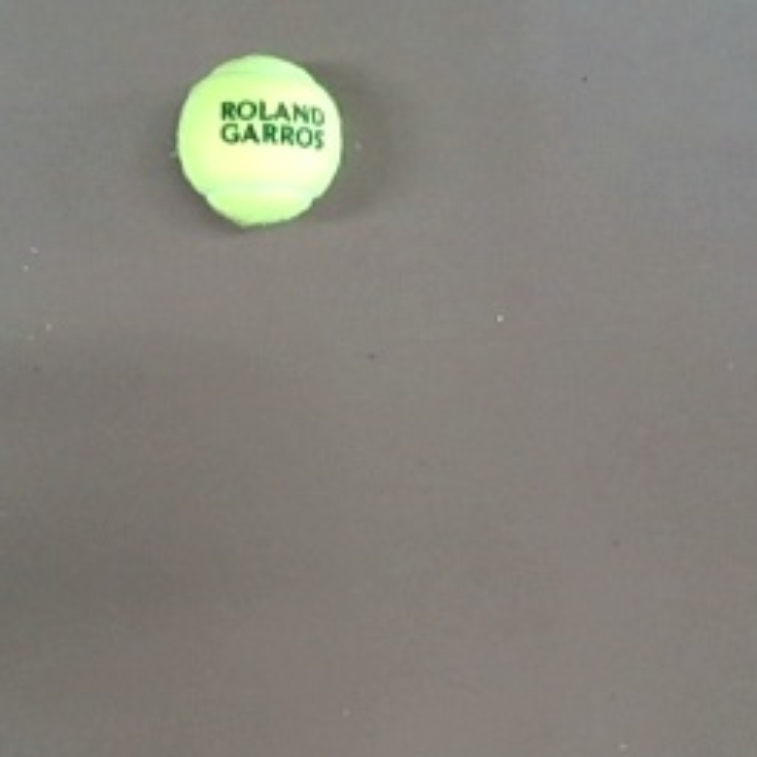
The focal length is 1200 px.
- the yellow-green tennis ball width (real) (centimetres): 6.5
